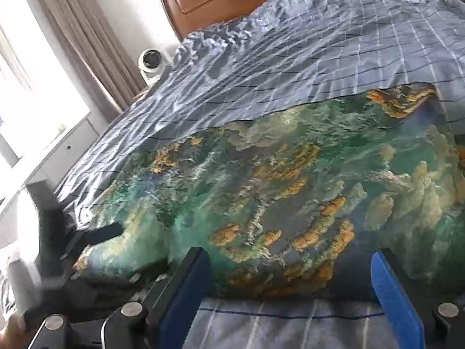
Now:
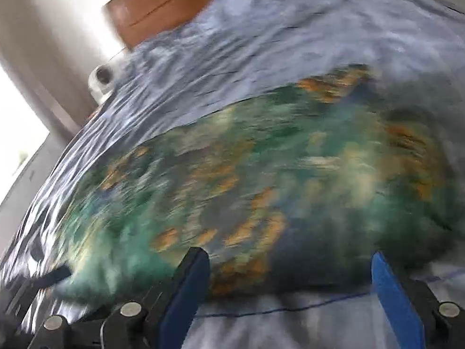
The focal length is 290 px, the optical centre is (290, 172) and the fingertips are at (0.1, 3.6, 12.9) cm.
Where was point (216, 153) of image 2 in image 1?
[279, 154]
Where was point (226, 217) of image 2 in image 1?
[293, 220]
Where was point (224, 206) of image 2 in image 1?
[291, 209]
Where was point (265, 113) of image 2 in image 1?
[331, 119]
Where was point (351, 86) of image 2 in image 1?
[418, 103]
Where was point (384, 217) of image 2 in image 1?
[449, 239]
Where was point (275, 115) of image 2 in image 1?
[341, 123]
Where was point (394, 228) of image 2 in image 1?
[458, 251]
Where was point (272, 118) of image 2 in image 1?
[338, 125]
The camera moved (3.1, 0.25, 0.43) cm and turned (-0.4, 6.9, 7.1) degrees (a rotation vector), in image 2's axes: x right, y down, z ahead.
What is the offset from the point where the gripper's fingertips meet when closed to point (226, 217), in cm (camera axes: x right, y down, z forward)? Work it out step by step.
Same point in image 1: (293, 220)
Lens distortion: small
Corrected for the turn = (293, 220) rotated by (0.4, -6.9, -7.1) degrees = (264, 220)
Parallax in x = 264 - 226 = 38 px
Pixels from centre = 264 - 290 = -26 px
Depth = (focal length * move right - pixels from centre * move ahead) / parallax = (290 * 3.1 - (-26) * 0.43) / 38 = (899 - (-11.18)) / 38 = 910.18 / 38 = 24.0 cm
Right of the camera: about -5.4 cm
Down from the camera: about 3.8 cm
Offset = (right, down, depth) - fingertips = (-5.4, 3.8, 24.0) - (0.1, 3.6, 12.9) = (-5.5, 0.2, 11.1) cm
Would closing now pinch that exact spot? no
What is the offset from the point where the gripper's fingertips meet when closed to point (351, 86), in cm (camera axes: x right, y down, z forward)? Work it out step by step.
Same point in image 1: (418, 103)
Lens distortion: too large to triangulate
Estimated depth: about 32.4 cm
Right of the camera: about 7.2 cm
Down from the camera: about -10.2 cm
Offset = (right, down, depth) - fingertips = (7.2, -10.2, 32.4) - (0.1, 3.6, 12.9) = (7.1, -13.8, 19.5) cm
Would closing now pinch that exact spot? no
